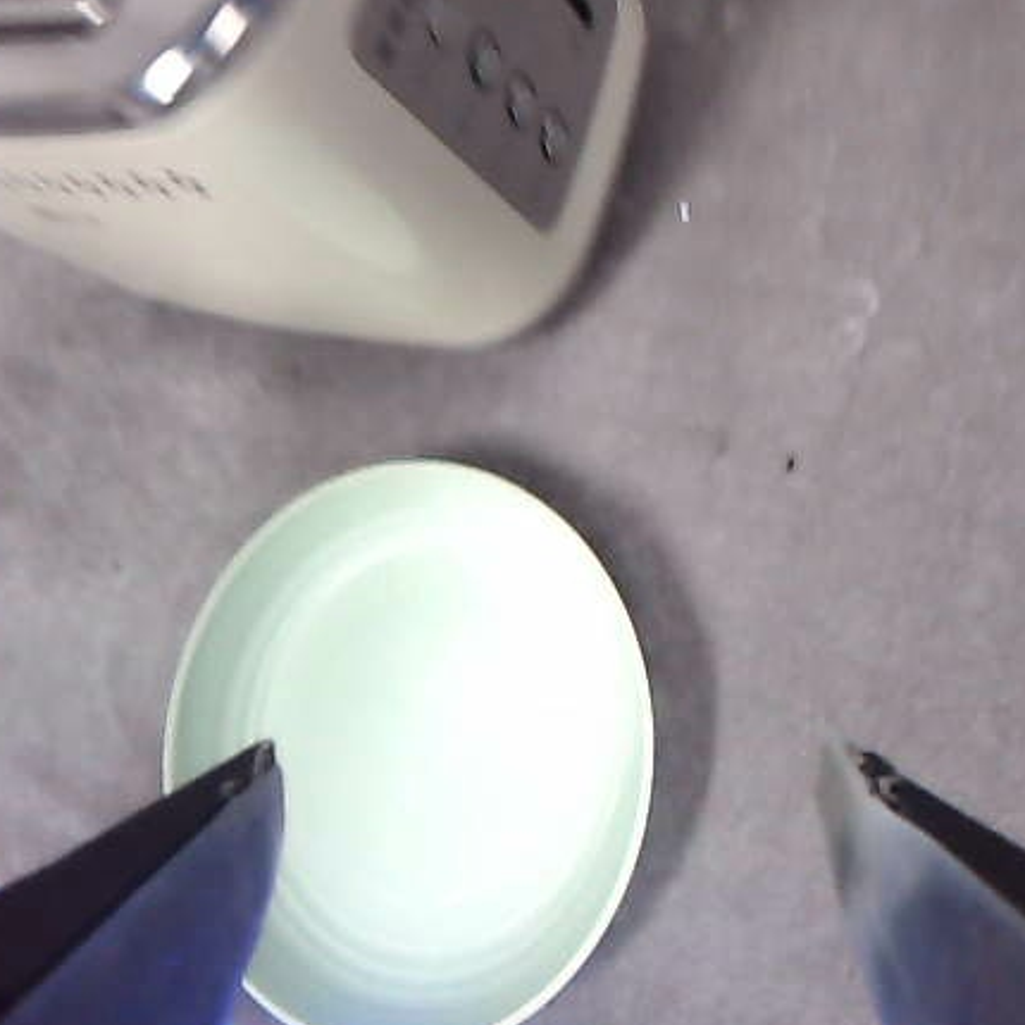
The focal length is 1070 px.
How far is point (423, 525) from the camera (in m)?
0.392
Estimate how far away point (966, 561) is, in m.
0.318
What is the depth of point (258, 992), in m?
0.363
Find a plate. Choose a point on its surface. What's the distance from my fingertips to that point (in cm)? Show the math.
Where the fingertips would meet: pixel (556, 769), depth: about 13.4 cm
Plate: pixel (411, 756), depth: about 38.3 cm
Ahead = object depth - fingertip depth = 38.3 - 13.4 = 24.9 cm
Right of the fingertips: about -5.2 cm
Down from the fingertips: about 4.4 cm
Distance = sqrt(ahead^2 + right^2 + down^2) = sqrt(24.9^2 + (-5.2)^2 + 4.4^2) = 25.8 cm
